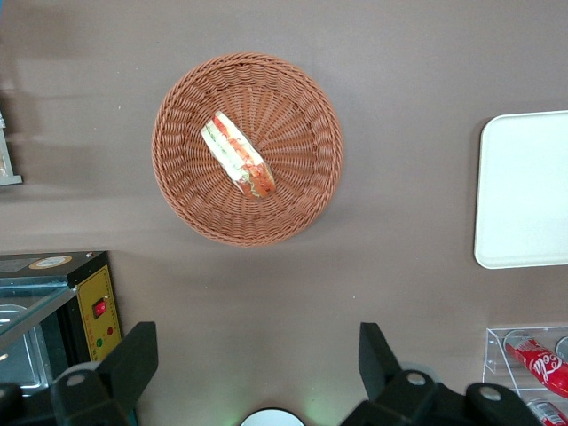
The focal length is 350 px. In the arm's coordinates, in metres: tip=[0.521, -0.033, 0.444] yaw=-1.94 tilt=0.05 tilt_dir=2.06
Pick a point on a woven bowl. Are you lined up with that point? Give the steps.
Woven bowl: at (293, 190)
Going straight down, the gripper lands at: (285, 197)
Error right in the image ≈ 0.013 m
Error up in the image ≈ 0.011 m
Image right, in the arm's axes = (cos(yaw), sin(yaw)) = (cos(-1.94), sin(-1.94)) = (-0.361, -0.933)
Image up, in the arm's axes = (-sin(yaw), cos(yaw)) = (0.933, -0.361)
Move = error right × image right + error up × image up = 0.013 × (-0.361, -0.933) + 0.011 × (0.933, -0.361) = (0.006, -0.016) m
Target = tip + move = (0.521, -0.033) + (0.006, -0.016) = (0.527, -0.049) m
Length of the move = √(0.006² + (-0.016)²) = 0.017 m
Lined up (within 0.02 m)? 0.017 < 0.02, so yes
